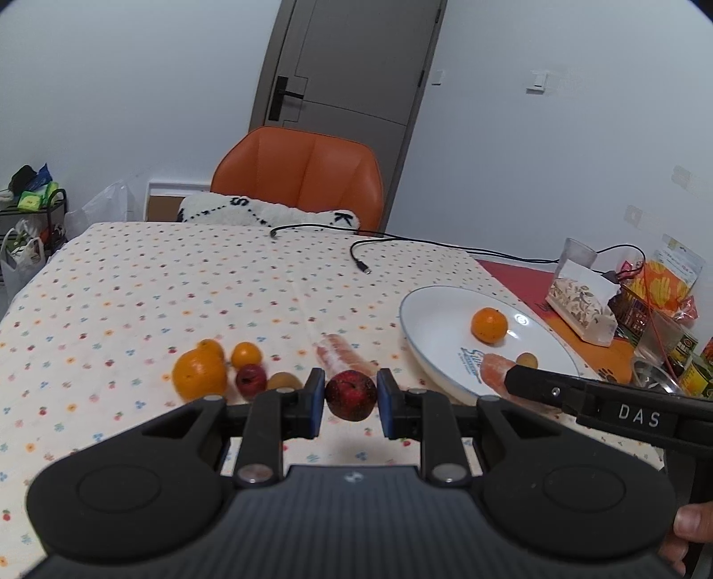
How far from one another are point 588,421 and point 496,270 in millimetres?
581

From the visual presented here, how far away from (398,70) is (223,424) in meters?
1.932

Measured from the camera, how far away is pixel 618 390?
0.319 ft

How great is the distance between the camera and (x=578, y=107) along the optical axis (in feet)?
2.543

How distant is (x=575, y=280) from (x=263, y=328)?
21.27 inches

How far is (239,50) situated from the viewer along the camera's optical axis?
47.56 inches

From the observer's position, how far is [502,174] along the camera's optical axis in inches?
45.05

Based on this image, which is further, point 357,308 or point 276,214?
point 276,214

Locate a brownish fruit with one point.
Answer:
(284,381)

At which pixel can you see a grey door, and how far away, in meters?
(348,58), 1.390 meters

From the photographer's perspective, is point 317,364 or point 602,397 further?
point 317,364

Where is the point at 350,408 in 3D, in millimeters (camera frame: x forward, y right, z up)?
(132, -1, -46)

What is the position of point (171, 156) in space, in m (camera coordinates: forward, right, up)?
(1.375, -0.911, 0.710)

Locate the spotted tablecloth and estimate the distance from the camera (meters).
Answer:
(134, 285), 0.302 meters

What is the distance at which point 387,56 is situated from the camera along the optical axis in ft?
4.727

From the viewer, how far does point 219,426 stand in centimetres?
8.3

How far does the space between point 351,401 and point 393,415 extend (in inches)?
1.32

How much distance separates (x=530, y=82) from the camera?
94.1 cm

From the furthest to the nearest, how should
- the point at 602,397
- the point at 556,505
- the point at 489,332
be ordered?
the point at 489,332 → the point at 602,397 → the point at 556,505

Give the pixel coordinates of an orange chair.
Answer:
(299, 174)

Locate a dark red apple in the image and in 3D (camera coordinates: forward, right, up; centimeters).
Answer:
(351,395), at (13.2, -0.1, -4.0)

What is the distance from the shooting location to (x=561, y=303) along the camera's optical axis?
0.519 metres
